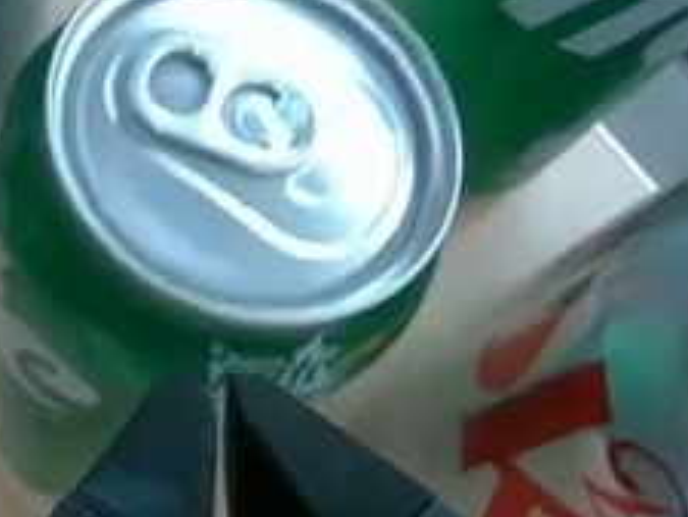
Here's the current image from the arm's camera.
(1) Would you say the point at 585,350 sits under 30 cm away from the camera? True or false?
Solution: True.
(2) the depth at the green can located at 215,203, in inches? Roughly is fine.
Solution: 5 in, roughly.
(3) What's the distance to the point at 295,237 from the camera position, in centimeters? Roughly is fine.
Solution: Roughly 12 cm.
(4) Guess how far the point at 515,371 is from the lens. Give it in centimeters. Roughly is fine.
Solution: Roughly 17 cm.
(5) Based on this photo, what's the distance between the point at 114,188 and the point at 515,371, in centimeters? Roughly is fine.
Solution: Approximately 8 cm.
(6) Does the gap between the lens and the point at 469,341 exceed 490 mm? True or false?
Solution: False.
